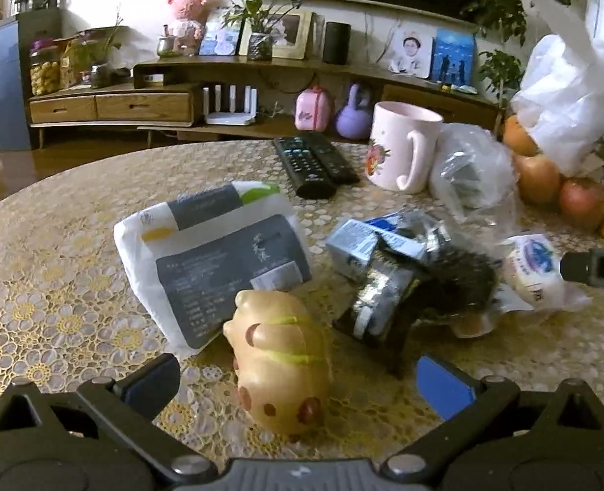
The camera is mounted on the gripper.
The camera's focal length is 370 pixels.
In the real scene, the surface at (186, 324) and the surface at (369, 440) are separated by 12 centimeters, point to point.
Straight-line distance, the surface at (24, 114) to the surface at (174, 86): 109 centimeters.
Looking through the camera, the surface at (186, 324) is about 19 centimeters away.
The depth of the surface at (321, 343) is 18 centimeters.
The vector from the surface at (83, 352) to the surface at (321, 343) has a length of 15 centimeters.
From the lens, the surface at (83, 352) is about 20 centimeters away.
